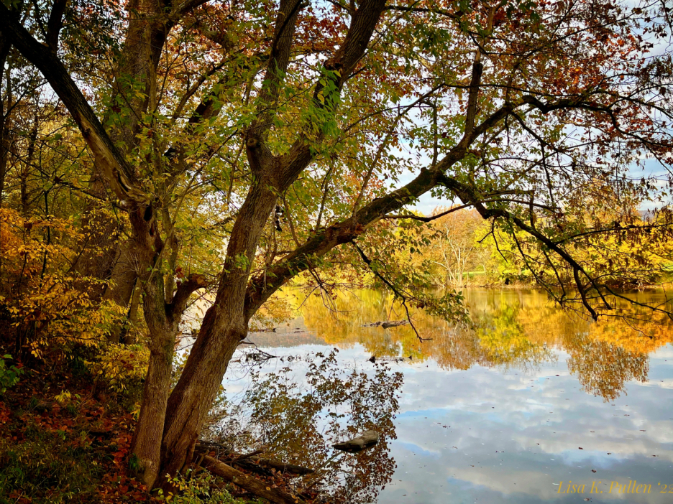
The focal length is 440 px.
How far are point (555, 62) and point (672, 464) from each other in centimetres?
594

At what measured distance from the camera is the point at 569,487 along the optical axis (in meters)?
5.96

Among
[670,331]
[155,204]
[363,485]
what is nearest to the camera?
[155,204]

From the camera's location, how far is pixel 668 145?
4517 millimetres

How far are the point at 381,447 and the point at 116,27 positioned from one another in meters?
7.35

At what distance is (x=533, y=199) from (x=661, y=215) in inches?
47.2

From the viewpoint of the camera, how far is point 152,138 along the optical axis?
4.14 m

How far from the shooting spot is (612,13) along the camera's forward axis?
478cm

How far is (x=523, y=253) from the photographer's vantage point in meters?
5.06

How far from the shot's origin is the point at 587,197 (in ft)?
17.3

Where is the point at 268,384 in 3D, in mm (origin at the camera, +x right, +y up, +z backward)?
(-1641, -3197, -10455)

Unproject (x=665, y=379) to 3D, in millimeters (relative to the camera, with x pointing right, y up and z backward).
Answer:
(7482, -2906, -10099)

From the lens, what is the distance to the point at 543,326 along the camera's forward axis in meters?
16.6

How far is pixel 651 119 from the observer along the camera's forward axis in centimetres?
469

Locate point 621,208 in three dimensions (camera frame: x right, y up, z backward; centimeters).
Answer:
(331, 51, -514)

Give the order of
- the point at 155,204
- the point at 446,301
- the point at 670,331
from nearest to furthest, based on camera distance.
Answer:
the point at 155,204, the point at 446,301, the point at 670,331

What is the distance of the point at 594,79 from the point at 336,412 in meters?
6.98

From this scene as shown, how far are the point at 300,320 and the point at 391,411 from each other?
1273cm

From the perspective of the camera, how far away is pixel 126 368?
22.6 feet

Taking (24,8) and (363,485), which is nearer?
(24,8)

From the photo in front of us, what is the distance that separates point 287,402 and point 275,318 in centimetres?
280

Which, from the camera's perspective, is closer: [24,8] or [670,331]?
[24,8]
